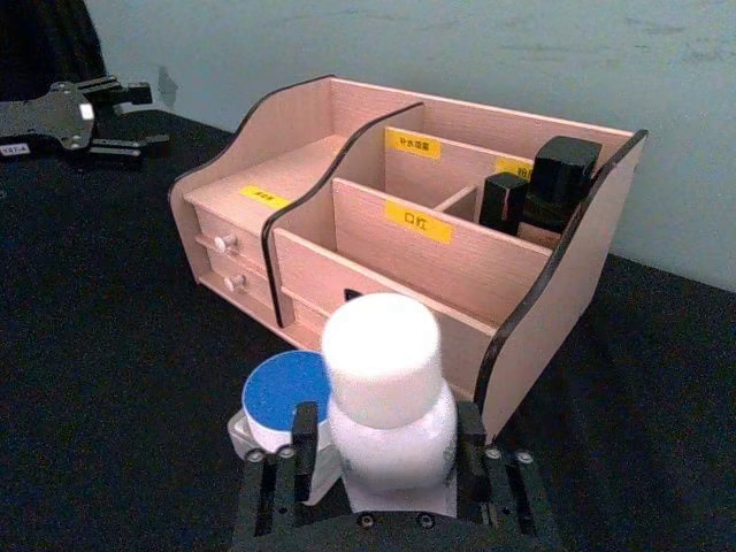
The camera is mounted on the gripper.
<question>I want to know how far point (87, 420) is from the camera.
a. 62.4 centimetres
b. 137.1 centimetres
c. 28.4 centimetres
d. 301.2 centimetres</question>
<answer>c</answer>
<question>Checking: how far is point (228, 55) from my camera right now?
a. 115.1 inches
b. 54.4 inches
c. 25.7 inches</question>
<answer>c</answer>
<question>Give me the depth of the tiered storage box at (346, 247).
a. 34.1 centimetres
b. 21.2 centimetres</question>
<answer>a</answer>
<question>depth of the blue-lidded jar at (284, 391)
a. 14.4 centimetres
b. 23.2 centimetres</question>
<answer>b</answer>
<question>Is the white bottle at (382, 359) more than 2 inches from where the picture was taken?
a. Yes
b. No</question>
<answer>a</answer>
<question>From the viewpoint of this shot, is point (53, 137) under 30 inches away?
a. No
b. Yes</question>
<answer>b</answer>
